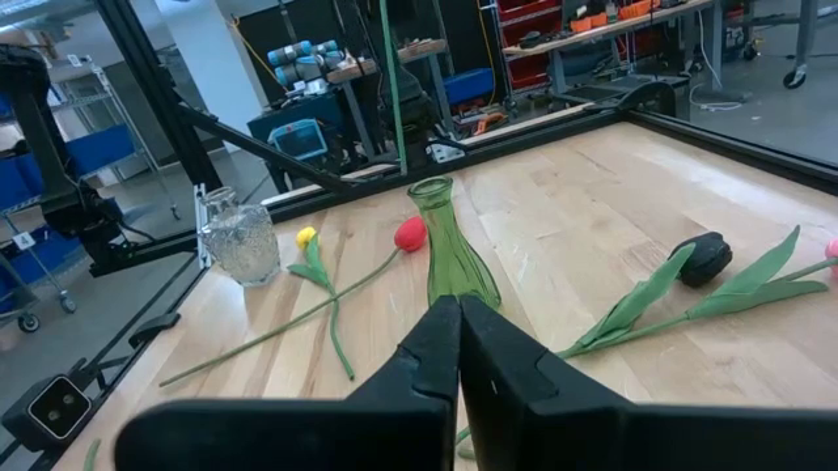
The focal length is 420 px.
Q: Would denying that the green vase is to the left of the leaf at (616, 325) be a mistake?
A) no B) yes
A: B) yes
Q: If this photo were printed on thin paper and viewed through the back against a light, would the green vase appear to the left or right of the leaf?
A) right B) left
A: A) right
